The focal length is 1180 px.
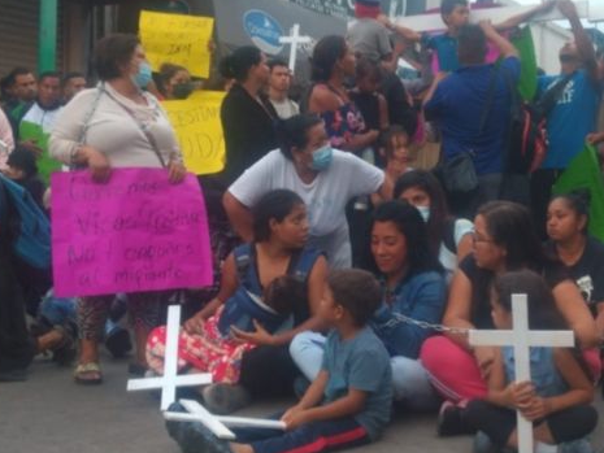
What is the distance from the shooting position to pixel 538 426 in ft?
15.2

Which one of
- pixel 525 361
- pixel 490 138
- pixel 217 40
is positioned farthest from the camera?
pixel 217 40

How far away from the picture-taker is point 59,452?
4978mm

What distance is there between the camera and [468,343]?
5.12 metres

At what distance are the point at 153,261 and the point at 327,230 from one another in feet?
3.04

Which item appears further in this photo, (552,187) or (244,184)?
(552,187)

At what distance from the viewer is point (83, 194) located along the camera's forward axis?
6154mm

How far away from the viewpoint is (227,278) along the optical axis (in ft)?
20.1

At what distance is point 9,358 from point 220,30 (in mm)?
8710

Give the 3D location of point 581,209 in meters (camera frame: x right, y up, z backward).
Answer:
(1.30, 0.08, -5.45)

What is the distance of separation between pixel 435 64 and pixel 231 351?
3069mm

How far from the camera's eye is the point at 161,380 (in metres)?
5.48

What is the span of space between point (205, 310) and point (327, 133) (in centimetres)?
159

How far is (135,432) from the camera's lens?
5.27 m

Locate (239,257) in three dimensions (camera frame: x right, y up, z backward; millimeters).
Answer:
(-317, -159, -6089)

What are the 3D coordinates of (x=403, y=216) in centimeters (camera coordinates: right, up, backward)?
(50, 5, -584)

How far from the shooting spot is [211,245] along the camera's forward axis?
22.4 ft

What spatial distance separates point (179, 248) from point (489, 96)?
2.11m

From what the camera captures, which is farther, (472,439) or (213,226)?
(213,226)

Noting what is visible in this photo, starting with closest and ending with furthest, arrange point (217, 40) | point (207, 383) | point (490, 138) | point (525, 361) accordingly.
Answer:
point (525, 361)
point (207, 383)
point (490, 138)
point (217, 40)

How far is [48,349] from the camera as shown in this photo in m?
6.89

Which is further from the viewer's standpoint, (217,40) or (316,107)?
(217,40)

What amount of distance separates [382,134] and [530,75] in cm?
108
